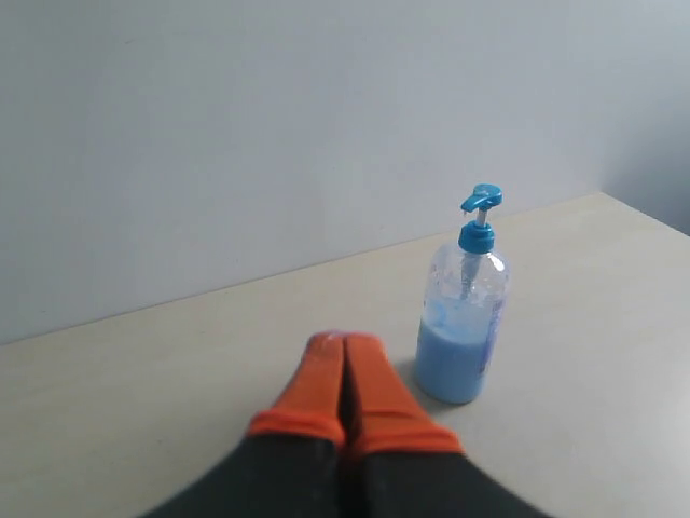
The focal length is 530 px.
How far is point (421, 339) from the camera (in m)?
0.611
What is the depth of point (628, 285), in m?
0.821
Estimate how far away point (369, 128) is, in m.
0.764
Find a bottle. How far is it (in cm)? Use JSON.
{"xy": [464, 313], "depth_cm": 54.7}
